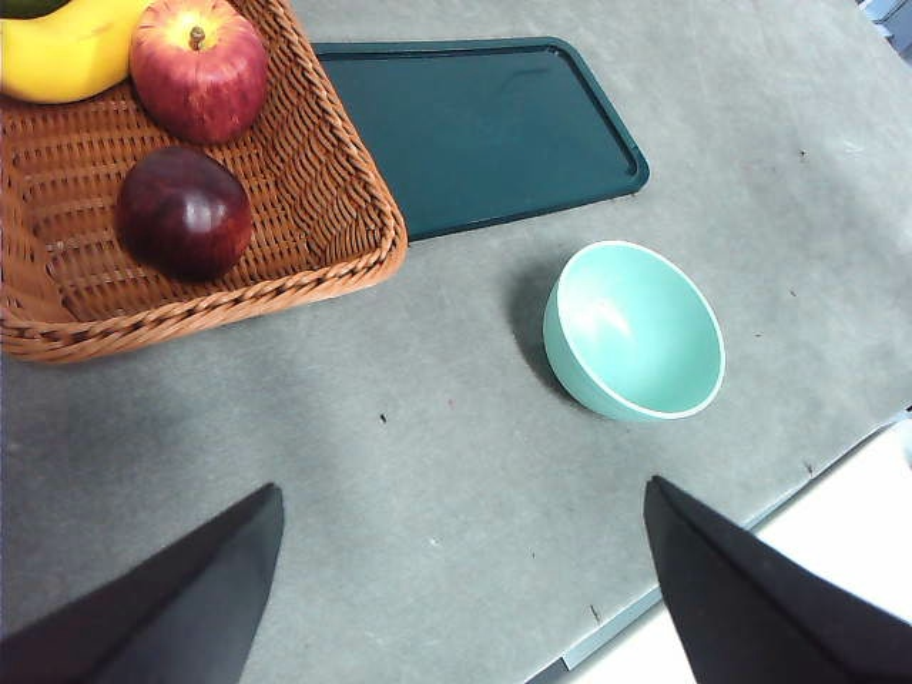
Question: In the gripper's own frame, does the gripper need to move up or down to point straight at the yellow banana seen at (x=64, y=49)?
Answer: up

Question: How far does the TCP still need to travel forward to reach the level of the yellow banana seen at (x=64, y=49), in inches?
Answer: about 9.6 in

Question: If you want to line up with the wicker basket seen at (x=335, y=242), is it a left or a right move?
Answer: left

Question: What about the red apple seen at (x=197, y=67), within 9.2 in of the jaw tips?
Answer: no

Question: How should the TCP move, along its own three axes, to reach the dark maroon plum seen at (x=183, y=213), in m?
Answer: 0.130 m to the left; 0.023 m up; 0.193 m forward

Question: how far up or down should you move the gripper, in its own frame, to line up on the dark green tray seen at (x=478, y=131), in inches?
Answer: 1.9 in up

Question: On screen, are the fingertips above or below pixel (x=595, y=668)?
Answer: above

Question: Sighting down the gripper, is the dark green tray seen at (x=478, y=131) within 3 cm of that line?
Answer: no

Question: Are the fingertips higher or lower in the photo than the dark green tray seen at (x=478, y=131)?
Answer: lower

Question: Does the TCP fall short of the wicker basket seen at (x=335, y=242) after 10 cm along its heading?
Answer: yes

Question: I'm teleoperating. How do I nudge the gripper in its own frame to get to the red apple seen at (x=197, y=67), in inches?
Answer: 5.3 in to the left; 3.4 in up; 9.8 in forward

